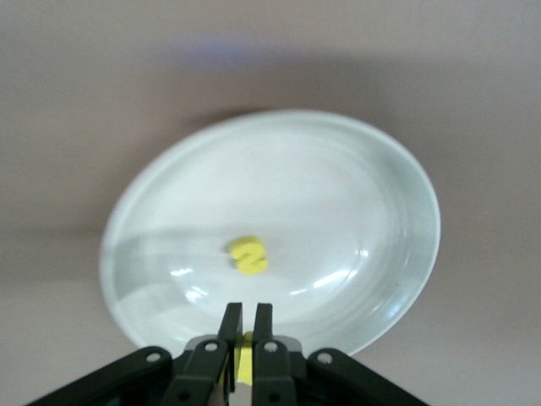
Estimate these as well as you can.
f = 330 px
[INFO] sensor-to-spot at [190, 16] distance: 14.7 centimetres
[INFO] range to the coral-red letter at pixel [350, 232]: Not in view
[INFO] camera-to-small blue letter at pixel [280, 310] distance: Not found
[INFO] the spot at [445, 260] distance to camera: 24.8 centimetres
